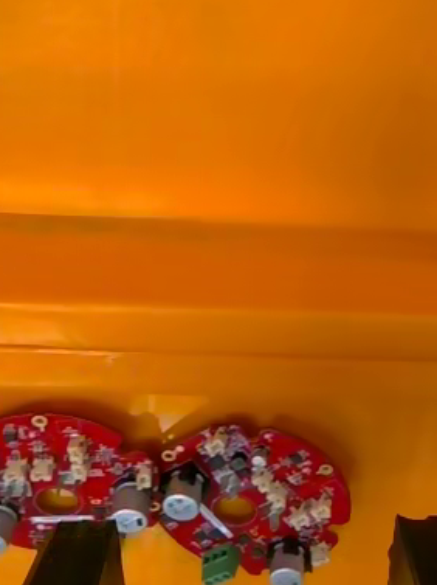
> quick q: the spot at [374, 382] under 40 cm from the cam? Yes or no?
yes
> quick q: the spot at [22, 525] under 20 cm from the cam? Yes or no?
no
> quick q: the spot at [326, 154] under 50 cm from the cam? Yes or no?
yes
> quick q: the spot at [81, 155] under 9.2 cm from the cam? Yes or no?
no
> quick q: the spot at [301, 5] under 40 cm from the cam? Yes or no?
yes
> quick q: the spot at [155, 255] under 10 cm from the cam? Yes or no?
no
